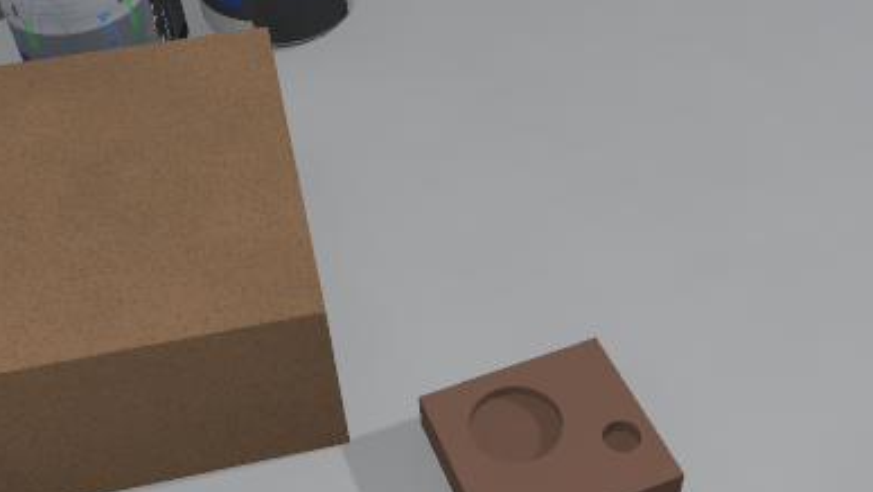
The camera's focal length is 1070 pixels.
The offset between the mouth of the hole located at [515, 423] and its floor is 0.4 cm.
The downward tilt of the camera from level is 44 degrees.
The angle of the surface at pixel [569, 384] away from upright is 90 degrees.
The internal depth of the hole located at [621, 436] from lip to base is 0.6 cm.
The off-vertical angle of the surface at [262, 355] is 0 degrees.
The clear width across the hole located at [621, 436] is 1.2 cm.
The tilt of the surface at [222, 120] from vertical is 90 degrees.
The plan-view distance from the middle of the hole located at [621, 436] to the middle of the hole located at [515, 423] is 3.4 cm.
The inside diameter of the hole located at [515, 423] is 3.1 cm.
